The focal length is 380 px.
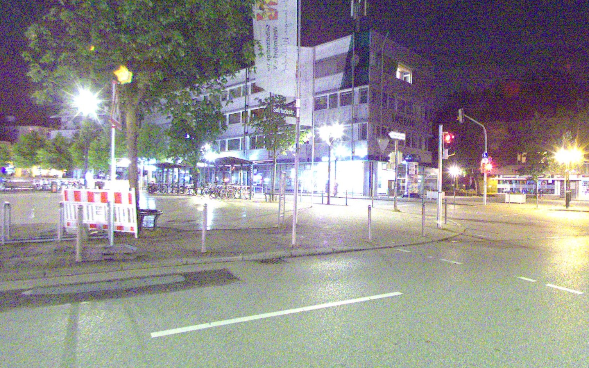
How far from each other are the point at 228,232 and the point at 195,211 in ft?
18.3

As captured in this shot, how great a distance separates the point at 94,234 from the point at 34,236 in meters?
1.21

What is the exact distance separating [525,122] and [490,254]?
142 feet

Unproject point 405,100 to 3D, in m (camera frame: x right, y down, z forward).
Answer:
(12.96, -9.31, 43.56)

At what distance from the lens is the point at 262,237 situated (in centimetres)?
915

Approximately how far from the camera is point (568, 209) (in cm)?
2143

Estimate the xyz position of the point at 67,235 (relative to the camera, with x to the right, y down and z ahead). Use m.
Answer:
(-4.76, 1.05, 8.60)

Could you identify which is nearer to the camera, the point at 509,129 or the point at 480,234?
the point at 480,234

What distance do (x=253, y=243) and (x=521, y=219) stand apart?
12697 mm

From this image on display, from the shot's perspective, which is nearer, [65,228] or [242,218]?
[65,228]

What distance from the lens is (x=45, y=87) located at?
28.6 ft

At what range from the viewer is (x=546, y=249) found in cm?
816

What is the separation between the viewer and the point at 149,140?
39027 millimetres

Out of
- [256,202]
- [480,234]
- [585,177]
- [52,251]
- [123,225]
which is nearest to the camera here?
[52,251]

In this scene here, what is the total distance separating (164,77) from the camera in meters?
10.1

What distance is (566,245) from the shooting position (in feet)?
28.7

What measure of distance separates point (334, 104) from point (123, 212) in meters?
33.4

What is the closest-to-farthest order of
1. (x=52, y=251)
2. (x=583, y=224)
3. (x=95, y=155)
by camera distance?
(x=52, y=251), (x=583, y=224), (x=95, y=155)

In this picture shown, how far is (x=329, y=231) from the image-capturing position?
418 inches

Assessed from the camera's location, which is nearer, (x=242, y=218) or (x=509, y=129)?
(x=242, y=218)

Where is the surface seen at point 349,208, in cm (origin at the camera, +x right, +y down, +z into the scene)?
(265, 112, 1807)

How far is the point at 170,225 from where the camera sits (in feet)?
35.7

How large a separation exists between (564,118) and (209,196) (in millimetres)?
36192
